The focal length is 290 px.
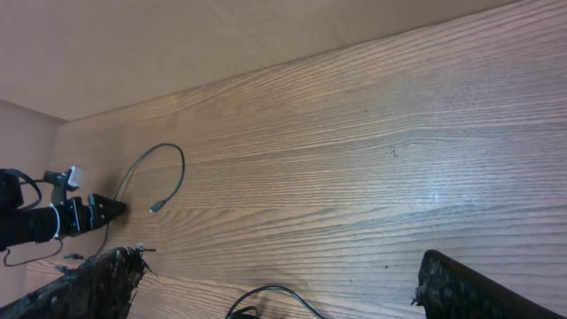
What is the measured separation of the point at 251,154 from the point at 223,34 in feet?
0.650

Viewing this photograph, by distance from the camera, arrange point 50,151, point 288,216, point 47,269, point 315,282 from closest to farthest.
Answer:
point 315,282 < point 288,216 < point 47,269 < point 50,151

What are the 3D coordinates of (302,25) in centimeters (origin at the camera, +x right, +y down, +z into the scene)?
(3.1, -19.4, 42.0)

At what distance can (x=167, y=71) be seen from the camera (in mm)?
550

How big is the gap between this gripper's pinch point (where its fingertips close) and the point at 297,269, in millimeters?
349

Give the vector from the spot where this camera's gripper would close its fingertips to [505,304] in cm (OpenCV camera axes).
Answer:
(4.8, -0.4, -3.4)

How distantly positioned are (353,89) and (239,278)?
1.141 ft

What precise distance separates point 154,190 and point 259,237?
10.71 inches

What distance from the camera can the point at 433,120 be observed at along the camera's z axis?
377 mm

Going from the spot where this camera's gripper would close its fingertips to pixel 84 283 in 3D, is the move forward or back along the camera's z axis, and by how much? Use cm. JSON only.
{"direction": "back", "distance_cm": 2.6}

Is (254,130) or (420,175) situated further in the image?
(254,130)

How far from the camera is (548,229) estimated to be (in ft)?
0.990

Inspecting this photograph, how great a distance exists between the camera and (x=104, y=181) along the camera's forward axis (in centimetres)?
68.4

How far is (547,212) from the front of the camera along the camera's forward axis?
1.001 feet

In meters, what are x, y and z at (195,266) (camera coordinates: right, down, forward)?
(-0.151, 0.190, 0.504)

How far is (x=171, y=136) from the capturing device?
0.608 m

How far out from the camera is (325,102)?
45.7 centimetres

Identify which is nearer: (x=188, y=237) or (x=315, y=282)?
(x=315, y=282)

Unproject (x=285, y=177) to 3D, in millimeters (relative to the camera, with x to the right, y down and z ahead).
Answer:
(7, 32, 460)

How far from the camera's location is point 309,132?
459mm

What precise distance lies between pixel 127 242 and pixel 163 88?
1.098 feet

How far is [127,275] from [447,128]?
0.391m

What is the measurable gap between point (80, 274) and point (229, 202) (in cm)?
43.6

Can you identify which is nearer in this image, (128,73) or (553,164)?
(553,164)

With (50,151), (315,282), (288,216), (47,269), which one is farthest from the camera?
(50,151)

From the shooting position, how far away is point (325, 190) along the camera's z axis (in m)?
0.425

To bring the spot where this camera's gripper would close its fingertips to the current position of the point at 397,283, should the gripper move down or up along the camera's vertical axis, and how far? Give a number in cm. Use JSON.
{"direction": "down", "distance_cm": 12.1}
